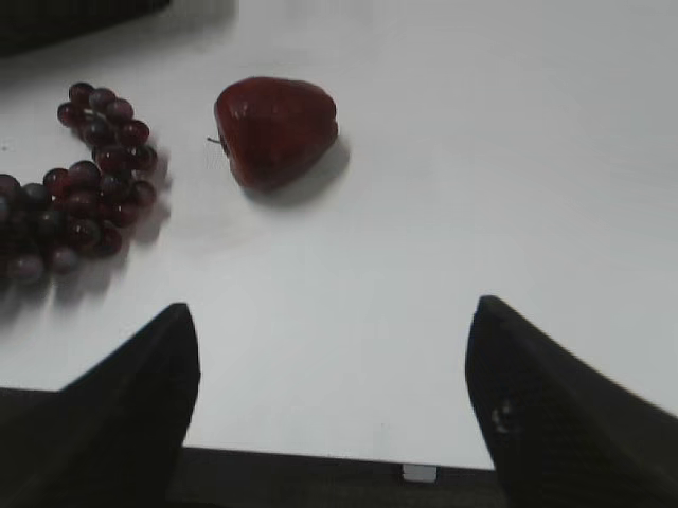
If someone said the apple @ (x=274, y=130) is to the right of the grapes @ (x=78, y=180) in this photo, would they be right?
yes

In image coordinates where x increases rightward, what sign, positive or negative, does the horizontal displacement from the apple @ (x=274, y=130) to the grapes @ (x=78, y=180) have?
negative

